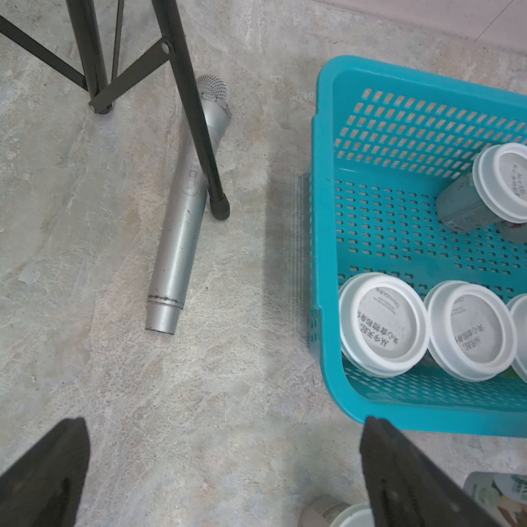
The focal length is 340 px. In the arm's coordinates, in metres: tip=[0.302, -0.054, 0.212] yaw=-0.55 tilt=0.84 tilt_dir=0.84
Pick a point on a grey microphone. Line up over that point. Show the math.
Grey microphone: at (187, 192)
Spot straight below the gripper: (180, 389)
Offset right in the picture ≈ -0.003 m
Offset up in the picture ≈ 0.151 m
Picture right, in the arm's axes = (cos(yaw), sin(yaw)) = (cos(-0.55), sin(-0.55)) = (0.853, -0.523)
Picture up, in the arm's axes = (-sin(yaw), cos(yaw)) = (0.523, 0.853)
Move = offset right × picture right + offset up × picture up = -0.003 × (0.853, -0.523) + 0.151 × (0.523, 0.853) = (0.076, 0.130) m
Target = tip + move = (0.302, -0.054) + (0.076, 0.130) = (0.378, 0.076) m
Distance to move = √(0.076² + 0.130²) = 0.151 m
Lined up before moving (within 0.02 m)? 0.151 ≥ 0.02, so no
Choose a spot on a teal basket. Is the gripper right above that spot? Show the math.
Teal basket: at (401, 127)
Spot straight below the gripper: (180, 389)
Offset right in the picture ≈ 0.194 m
Offset up in the picture ≈ 0.217 m
Picture right, in the arm's axes = (cos(yaw), sin(yaw)) = (cos(-0.55), sin(-0.55)) = (0.853, -0.523)
Picture up, in the arm's axes = (-sin(yaw), cos(yaw)) = (0.523, 0.853)
Move = offset right × picture right + offset up × picture up = 0.194 × (0.853, -0.523) + 0.217 × (0.523, 0.853) = (0.279, 0.084) m
Target = tip + move = (0.302, -0.054) + (0.279, 0.084) = (0.581, 0.030) m
Distance to move = √(0.279² + 0.084²) = 0.291 m
Lined up (within 0.02 m)? 0.291 ≥ 0.02, so no
